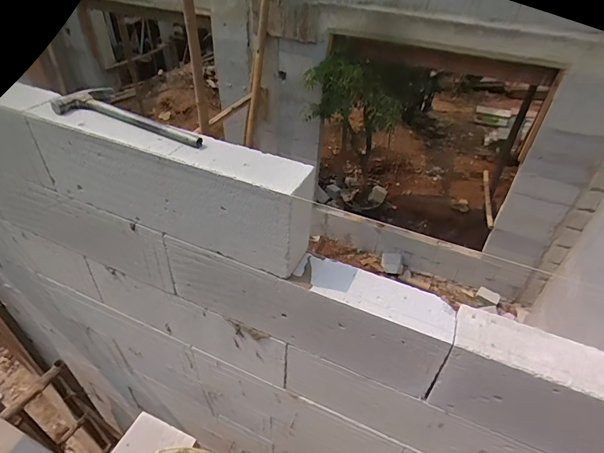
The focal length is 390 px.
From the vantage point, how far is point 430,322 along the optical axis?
2.289 feet

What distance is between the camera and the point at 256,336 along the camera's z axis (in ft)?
3.03

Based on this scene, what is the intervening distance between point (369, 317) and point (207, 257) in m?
0.35

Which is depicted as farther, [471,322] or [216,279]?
[216,279]

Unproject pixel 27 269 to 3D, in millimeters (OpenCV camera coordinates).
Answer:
(-948, 149, 1336)

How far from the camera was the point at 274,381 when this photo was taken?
1.02 meters

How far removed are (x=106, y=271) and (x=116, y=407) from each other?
4.322ft

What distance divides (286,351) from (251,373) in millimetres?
195

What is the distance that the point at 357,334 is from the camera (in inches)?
29.92

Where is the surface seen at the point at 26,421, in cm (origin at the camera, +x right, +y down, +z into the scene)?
(-117.9, 83.5, 165.8)

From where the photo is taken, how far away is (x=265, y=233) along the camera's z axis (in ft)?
2.32

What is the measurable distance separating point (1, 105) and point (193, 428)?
134.6 cm

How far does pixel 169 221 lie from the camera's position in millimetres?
811

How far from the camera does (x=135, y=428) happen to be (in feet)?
3.92

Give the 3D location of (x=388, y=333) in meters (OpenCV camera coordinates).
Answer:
(0.160, 0.197, 0.715)

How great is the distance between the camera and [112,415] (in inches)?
80.29

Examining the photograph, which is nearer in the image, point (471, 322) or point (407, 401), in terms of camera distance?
point (471, 322)

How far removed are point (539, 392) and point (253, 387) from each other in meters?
0.71

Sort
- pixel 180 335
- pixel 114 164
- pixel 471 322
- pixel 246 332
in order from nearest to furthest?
pixel 471 322
pixel 114 164
pixel 246 332
pixel 180 335

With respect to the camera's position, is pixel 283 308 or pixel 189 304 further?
pixel 189 304

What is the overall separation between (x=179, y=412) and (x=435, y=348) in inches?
50.14

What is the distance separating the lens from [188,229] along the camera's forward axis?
2.622 feet

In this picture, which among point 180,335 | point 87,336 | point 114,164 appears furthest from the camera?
point 87,336
